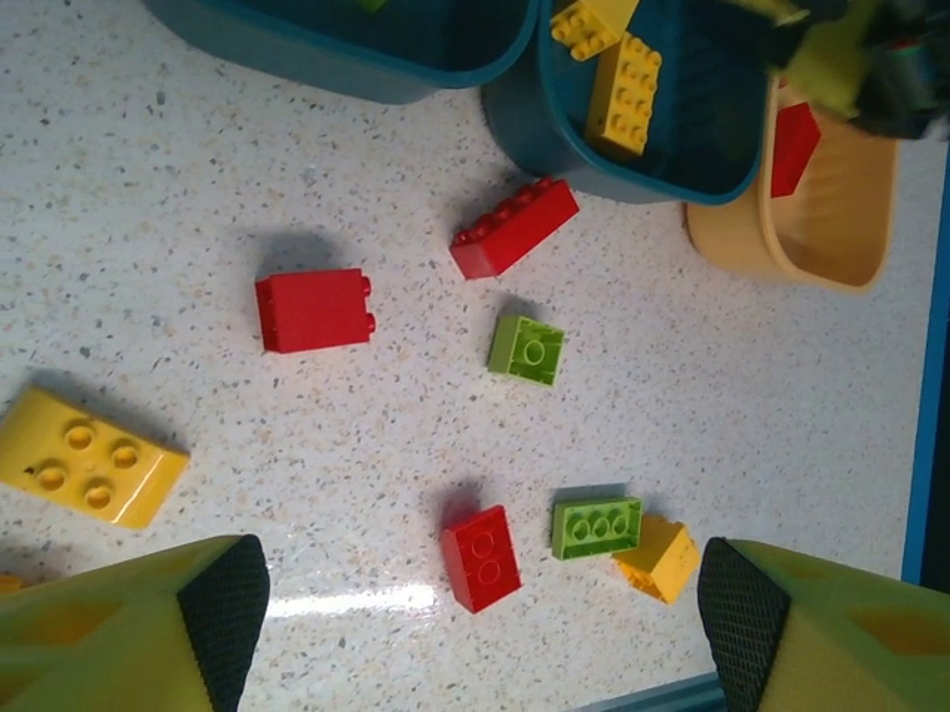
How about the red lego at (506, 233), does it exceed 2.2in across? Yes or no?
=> no
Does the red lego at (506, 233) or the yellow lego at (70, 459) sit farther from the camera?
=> the red lego
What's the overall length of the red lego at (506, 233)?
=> roughly 2.7in
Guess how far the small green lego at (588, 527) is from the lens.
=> roughly 13.6in
